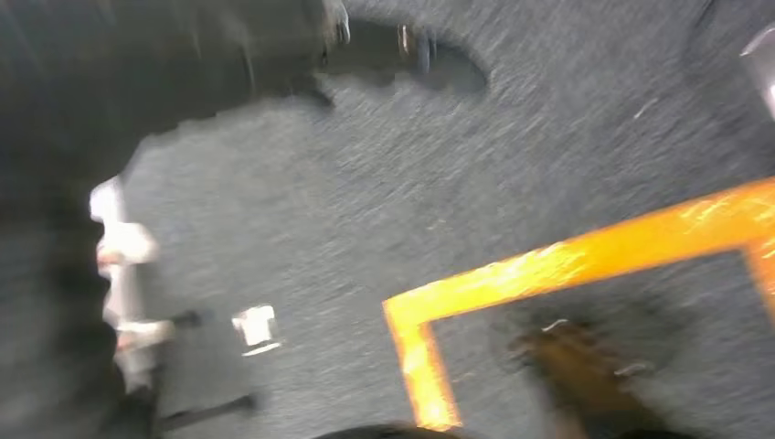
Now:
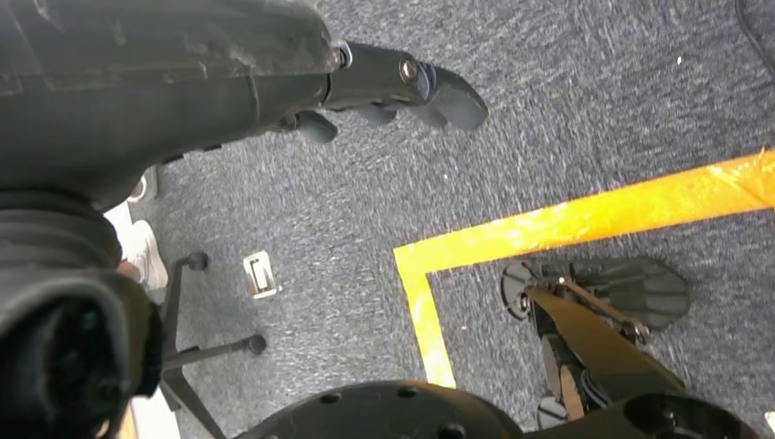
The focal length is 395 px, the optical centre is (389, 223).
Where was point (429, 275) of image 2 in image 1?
[420, 326]
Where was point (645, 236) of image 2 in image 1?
[624, 281]
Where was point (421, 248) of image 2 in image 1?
[412, 298]
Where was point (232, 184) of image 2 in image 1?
[224, 240]
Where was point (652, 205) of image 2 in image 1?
[629, 249]
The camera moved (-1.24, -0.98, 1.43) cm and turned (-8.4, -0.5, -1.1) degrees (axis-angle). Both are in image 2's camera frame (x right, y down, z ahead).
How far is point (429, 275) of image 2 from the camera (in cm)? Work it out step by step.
In image 1: (420, 326)
Lens distortion: small
Corrected for the turn = (420, 326) rotated by (8.4, 0.5, 1.1) degrees = (421, 267)
Parallax in x = 421 - 429 = -8 px, too small to triangulate
Depth ≈ 59.9 cm
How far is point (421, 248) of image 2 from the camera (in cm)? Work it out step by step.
In image 1: (412, 298)
Lens distortion: small
Corrected for the turn = (412, 298) rotated by (8.4, 0.5, 1.1) degrees = (414, 240)
Parallax in y = 240 - 248 = -8 px, too small to triangulate
Depth ≈ 59.6 cm
